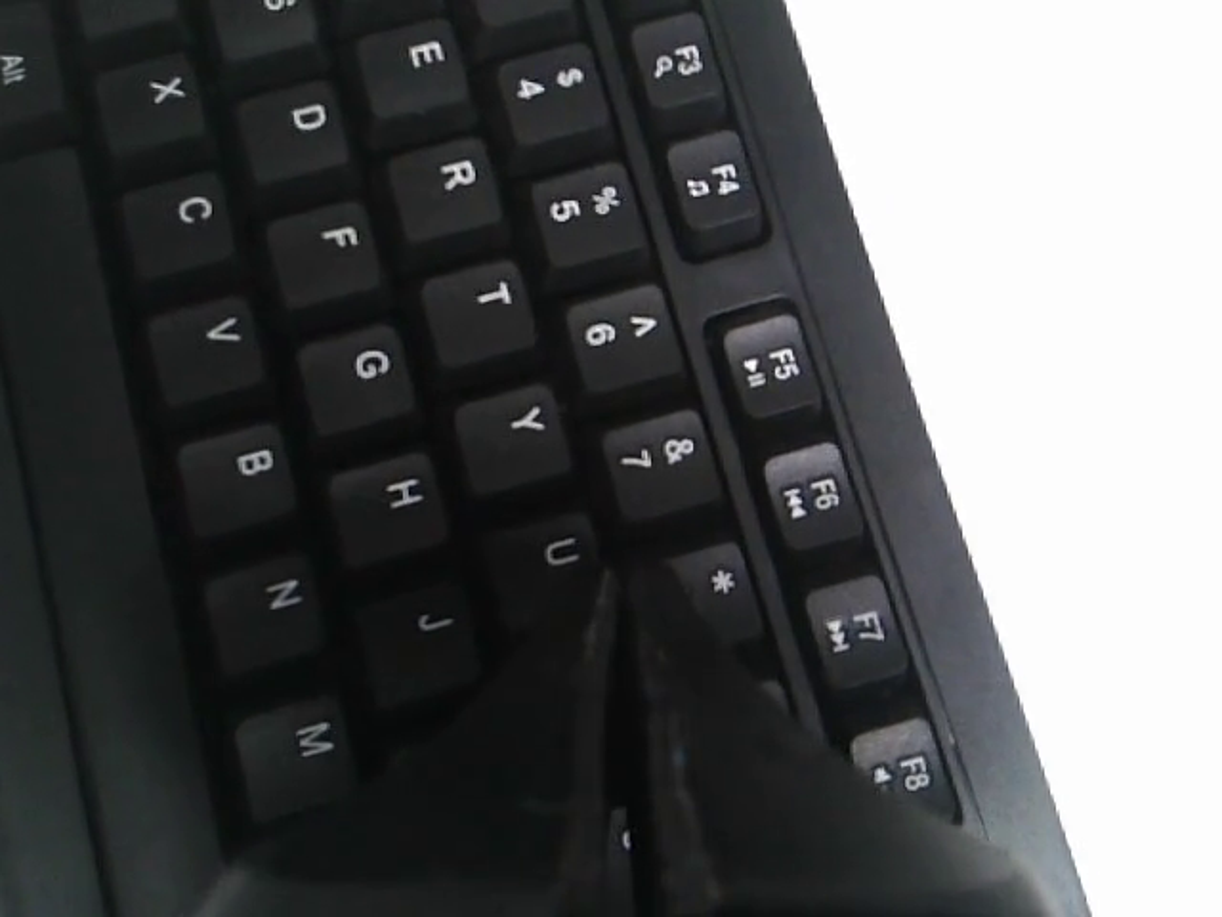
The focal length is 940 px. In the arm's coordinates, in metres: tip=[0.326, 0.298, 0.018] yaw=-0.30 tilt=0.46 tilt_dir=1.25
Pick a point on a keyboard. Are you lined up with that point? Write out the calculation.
Keyboard: pixel (422, 314)
Going straight down, the gripper lands at: (620, 675)
Offset right in the picture: about -0.029 m
Offset up in the picture: about 0.050 m
Picture right, in the arm's axes = (cos(yaw), sin(yaw)) = (cos(-0.30), sin(-0.30)) = (0.955, -0.296)
Picture up, in the arm's axes = (-sin(yaw), cos(yaw)) = (0.296, 0.955)
Move = offset right * picture right + offset up * picture up = -0.029 * (0.955, -0.296) + 0.050 * (0.296, 0.955) = (-0.013, 0.056) m
Target = tip + move = (0.326, 0.298) + (-0.013, 0.056) = (0.313, 0.354) m
Length of the move = sqrt((-0.013)^2 + 0.056^2) = 0.057 m
Lined up (within 0.02 m)? 0.057 >= 0.02, so no
